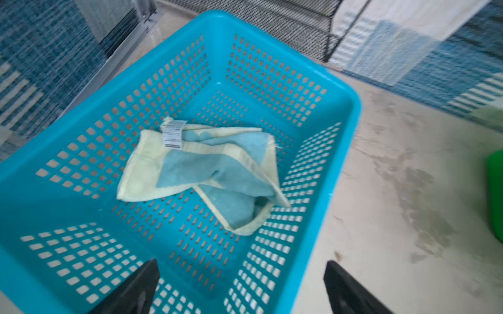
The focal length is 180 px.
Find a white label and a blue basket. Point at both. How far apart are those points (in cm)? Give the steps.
White label: at (173, 134), depth ≈ 24.8 cm
Blue basket: at (217, 16), depth ≈ 26.4 cm
Gap in the image plane ≈ 17.8 cm
Depth gap = 26.4 - 24.8 = 1.6 cm
Straight-line distance = √(gap in the image plane² + depth gap²) = √(17.8² + 1.6²) = 17.9 cm
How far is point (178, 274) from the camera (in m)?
0.215
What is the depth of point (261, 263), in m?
0.186
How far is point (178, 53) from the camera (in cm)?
24.3
